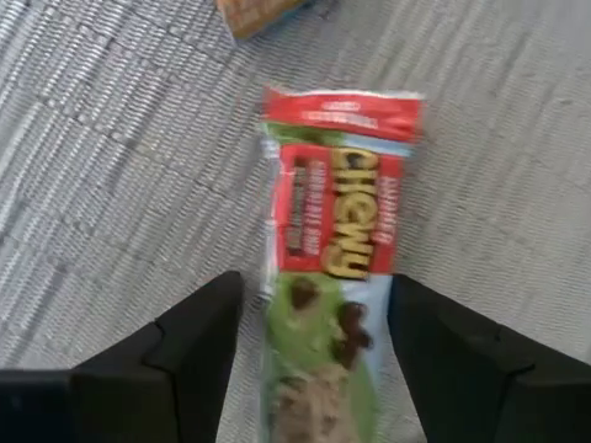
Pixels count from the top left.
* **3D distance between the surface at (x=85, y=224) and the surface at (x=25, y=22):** 5.1 centimeters
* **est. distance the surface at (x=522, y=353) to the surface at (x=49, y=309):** 10.6 centimeters
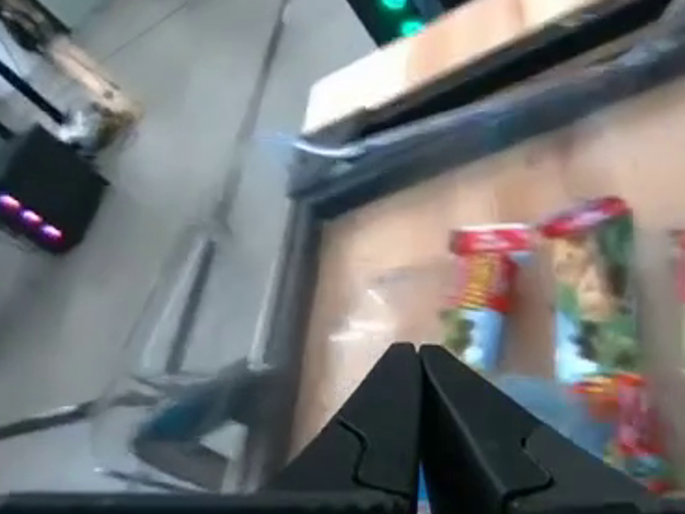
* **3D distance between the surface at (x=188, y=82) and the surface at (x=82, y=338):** 193.0 centimeters
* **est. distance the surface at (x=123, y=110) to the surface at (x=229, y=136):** 144.7 centimeters
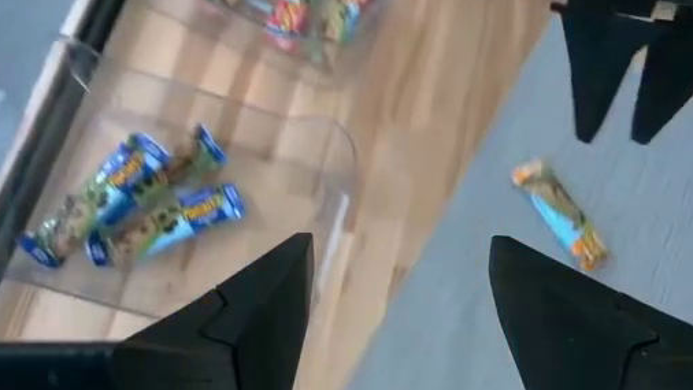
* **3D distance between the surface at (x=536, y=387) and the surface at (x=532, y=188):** 39.7 centimeters
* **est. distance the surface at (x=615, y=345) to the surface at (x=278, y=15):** 46.4 centimeters
